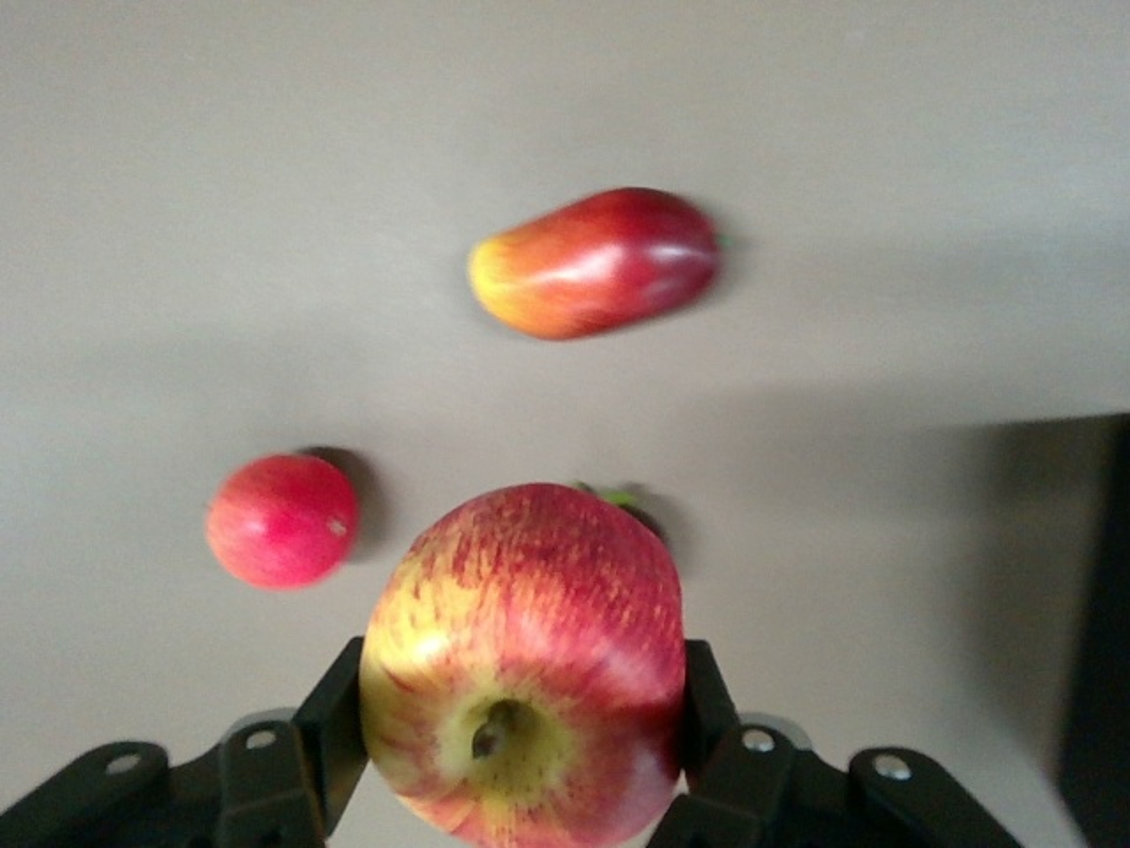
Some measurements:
If this photo were rotated 90 degrees clockwise, would the small round red fruit at (281, 518) be below or above the red-yellow mango? -> Above.
If a text caption were centered exactly between the small round red fruit at (281, 518) and the red-yellow mango, on which side of the caption would the small round red fruit at (281, 518) be: left or right? -> Left.
